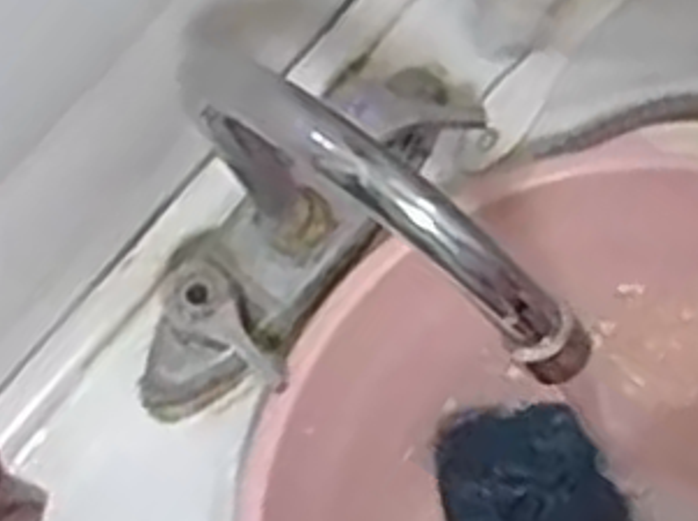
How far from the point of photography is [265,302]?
0.64m

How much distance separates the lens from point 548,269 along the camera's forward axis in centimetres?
69.7

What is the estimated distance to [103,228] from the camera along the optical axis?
67.2 centimetres

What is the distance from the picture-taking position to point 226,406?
65.0 cm

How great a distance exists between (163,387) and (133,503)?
5.1 cm

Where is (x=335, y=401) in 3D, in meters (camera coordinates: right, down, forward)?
(-0.006, 0.068, 0.716)

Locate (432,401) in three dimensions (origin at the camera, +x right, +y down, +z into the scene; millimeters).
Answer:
(41, 69, 719)

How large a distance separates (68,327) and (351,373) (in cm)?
13.8

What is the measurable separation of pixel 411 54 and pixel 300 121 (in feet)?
0.93

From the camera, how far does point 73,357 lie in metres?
0.66

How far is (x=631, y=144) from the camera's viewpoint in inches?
23.97

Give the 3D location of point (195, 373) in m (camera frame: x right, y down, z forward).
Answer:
(-0.064, 0.048, 0.639)

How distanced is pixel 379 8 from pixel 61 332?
0.21m

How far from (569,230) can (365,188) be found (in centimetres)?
30.1

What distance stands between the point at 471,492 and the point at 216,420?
0.13 meters

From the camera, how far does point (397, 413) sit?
71.8 cm

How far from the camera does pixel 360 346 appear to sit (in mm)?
722

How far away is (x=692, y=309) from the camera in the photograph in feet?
2.25
